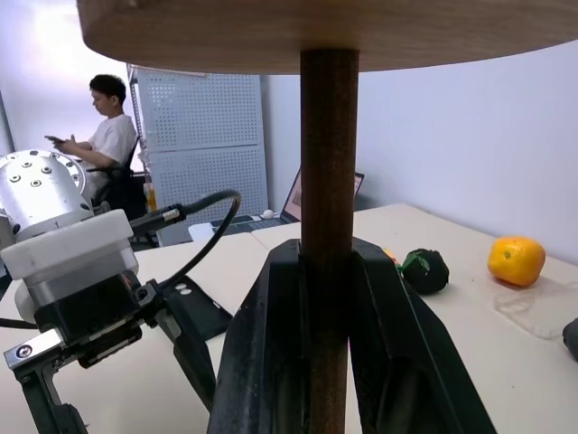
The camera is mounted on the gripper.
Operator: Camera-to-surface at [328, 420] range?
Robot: 0.092 m.
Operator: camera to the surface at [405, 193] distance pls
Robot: 0.849 m.
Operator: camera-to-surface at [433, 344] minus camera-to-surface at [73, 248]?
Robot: -0.092 m.
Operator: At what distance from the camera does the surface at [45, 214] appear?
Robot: 0.212 m.
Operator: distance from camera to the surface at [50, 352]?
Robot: 0.173 m.
